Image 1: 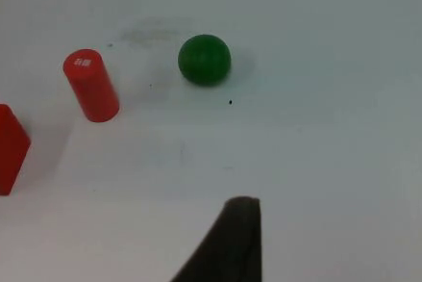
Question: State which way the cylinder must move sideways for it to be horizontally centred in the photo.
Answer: right

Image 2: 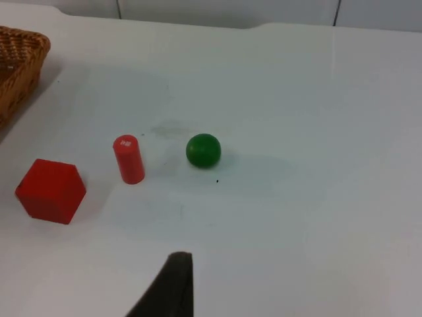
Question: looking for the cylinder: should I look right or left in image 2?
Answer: left

